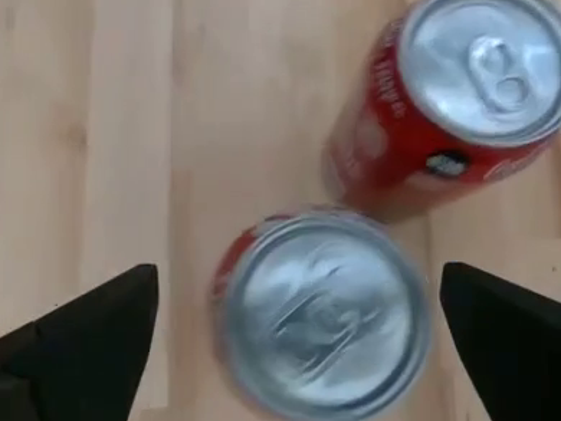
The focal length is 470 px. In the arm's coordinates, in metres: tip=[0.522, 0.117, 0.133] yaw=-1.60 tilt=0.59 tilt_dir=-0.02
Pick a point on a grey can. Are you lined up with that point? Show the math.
Grey can: at (320, 303)
Spot straight below the gripper: (303, 282)
Offset right in the picture ≈ 0.004 m
Offset up in the picture ≈ -0.006 m
Picture right, in the arm's axes = (cos(yaw), sin(yaw)) = (cos(-1.60), sin(-1.60)) = (-0.029, -1.000)
Picture up, in the arm's axes = (-sin(yaw), cos(yaw)) = (1.000, -0.029)
Move = offset right × picture right + offset up × picture up = 0.004 × (-0.029, -1.000) + (-0.006) × (1.000, -0.029) = (-0.006, -0.004) m
Target = tip + move = (0.522, 0.117) + (-0.006, -0.004) = (0.516, 0.113) m
Length of the move = √((-0.006)² + (-0.004)²) = 0.007 m
Lined up (within 0.02 m)? 0.007 < 0.02, so yes
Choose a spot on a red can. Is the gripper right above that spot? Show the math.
Red can: at (458, 109)
Spot straight below the gripper: (303, 282)
Offset right in the picture ≈ 0.046 m
Offset up in the picture ≈ 0.049 m
Picture right, in the arm's axes = (cos(yaw), sin(yaw)) = (cos(-1.60), sin(-1.60)) = (-0.029, -1.000)
Picture up, in the arm's axes = (-sin(yaw), cos(yaw)) = (1.000, -0.029)
Move = offset right × picture right + offset up × picture up = 0.046 × (-0.029, -1.000) + 0.049 × (1.000, -0.029) = (0.048, -0.047) m
Target = tip + move = (0.522, 0.117) + (0.048, -0.047) = (0.570, 0.070) m
Length of the move = √(0.048² + (-0.047)²) = 0.067 m
Lined up (within 0.02 m)? 0.067 ≥ 0.02, so no
